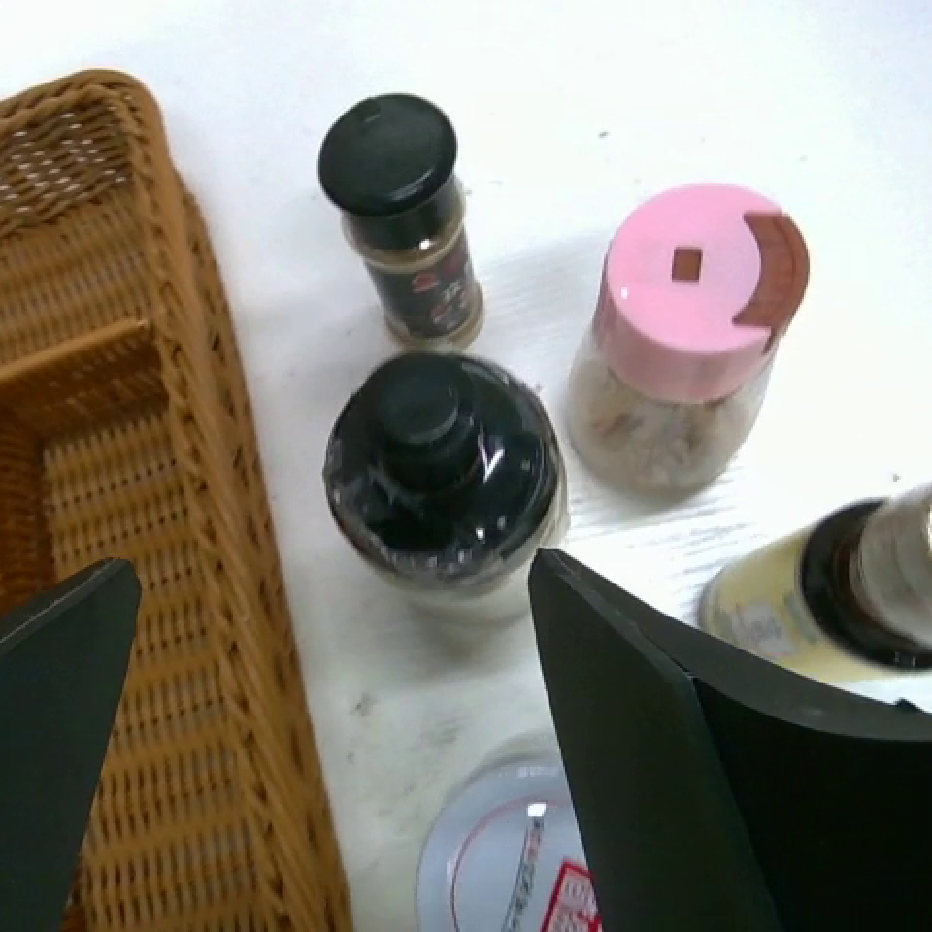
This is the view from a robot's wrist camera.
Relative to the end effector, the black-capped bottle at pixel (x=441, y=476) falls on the right.
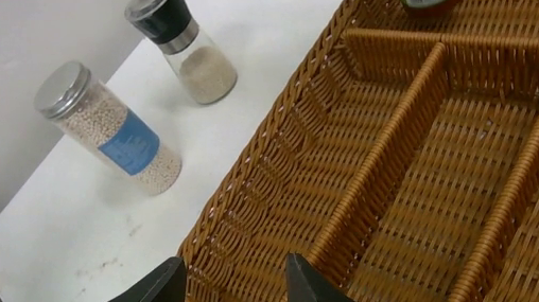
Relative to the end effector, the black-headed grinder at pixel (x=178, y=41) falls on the left.
